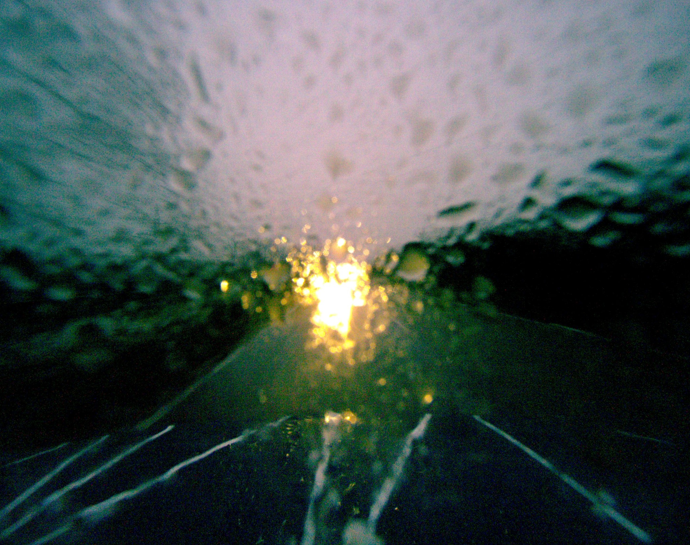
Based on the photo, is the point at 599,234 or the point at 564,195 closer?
the point at 599,234

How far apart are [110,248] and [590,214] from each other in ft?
76.4

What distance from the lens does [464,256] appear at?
2415 centimetres

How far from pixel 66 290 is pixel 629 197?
3373 cm

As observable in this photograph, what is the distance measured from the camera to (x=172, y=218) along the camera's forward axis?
44.1 feet

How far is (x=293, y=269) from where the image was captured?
47.1 metres

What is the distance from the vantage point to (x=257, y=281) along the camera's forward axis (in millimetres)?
23098

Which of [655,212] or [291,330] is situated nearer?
[291,330]

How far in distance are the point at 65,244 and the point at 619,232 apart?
21.3 meters

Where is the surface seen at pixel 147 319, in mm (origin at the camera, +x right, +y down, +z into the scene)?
(-16568, 4003, 22526)

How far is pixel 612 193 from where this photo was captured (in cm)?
1154

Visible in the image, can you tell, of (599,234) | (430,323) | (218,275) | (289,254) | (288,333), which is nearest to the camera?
(288,333)

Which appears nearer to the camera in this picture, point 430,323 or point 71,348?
point 430,323

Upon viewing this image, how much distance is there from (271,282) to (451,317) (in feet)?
64.4

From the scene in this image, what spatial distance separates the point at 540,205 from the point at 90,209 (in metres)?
20.4

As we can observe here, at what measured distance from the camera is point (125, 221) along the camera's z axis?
43.5 feet

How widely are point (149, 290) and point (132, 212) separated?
20977mm

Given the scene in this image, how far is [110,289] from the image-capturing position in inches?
965

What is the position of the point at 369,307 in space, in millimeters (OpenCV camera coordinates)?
(1145, 1686, 13022)

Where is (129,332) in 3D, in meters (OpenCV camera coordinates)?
(-14.36, 4.00, 17.85)

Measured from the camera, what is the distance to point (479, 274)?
21.0m

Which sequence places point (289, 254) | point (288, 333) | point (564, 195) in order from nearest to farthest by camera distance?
point (288, 333) < point (564, 195) < point (289, 254)

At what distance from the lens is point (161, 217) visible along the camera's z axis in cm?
1437
